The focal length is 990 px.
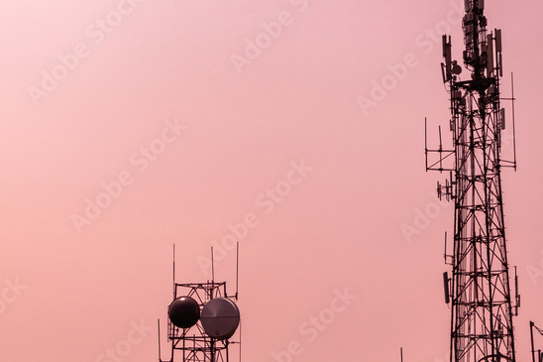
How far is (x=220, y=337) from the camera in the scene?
185 ft

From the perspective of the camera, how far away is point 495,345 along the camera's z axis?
4817cm

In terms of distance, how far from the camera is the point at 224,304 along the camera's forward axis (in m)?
56.7

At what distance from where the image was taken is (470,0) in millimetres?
52616

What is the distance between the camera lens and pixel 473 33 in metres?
51.8

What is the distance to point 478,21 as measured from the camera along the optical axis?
5189cm

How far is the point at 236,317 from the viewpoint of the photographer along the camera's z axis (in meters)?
56.7
